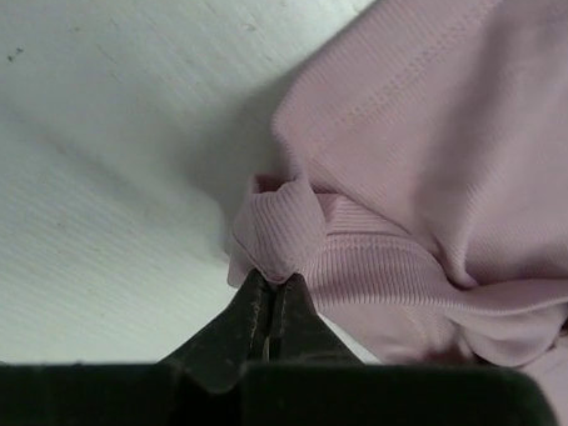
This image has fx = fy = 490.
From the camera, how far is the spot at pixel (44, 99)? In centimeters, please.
13.0 centimeters
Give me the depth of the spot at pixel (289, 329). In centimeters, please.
9.6 centimeters
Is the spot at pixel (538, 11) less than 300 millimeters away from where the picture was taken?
Yes
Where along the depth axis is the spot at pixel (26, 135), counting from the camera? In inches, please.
5.3 inches
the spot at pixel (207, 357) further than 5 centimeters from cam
Yes
